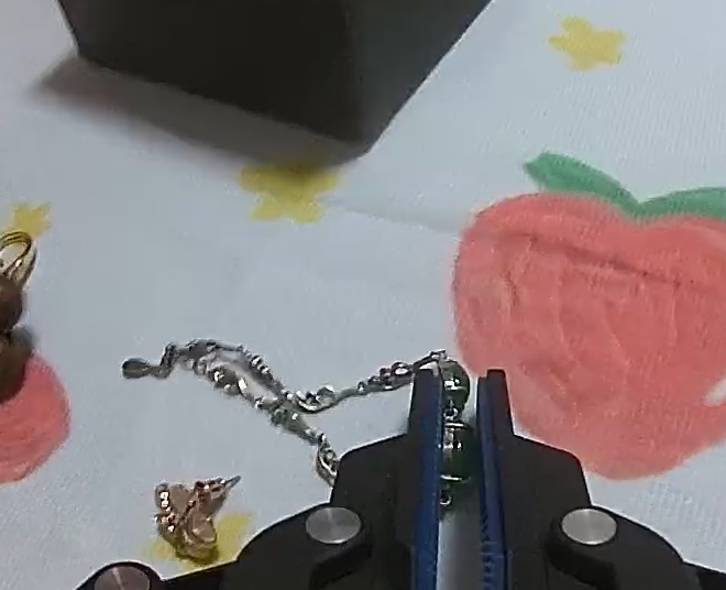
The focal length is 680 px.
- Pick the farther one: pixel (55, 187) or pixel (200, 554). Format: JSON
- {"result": "pixel (55, 187)"}
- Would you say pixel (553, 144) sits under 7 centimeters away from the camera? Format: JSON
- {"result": false}
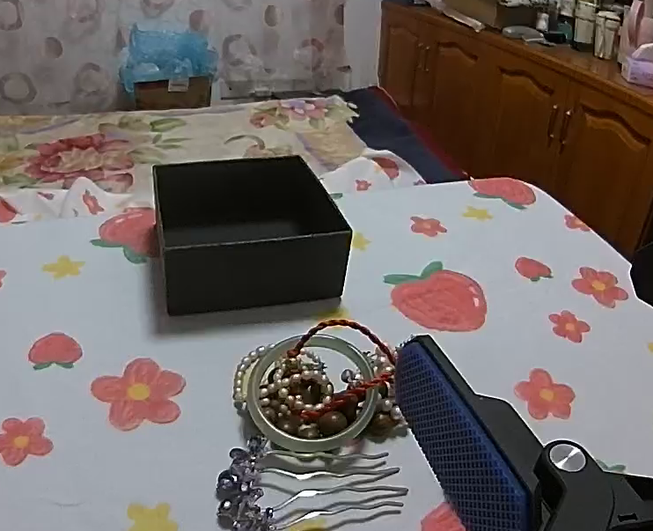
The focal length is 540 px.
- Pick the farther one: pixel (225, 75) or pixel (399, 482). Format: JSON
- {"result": "pixel (225, 75)"}
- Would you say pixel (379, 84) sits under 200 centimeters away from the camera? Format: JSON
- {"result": false}
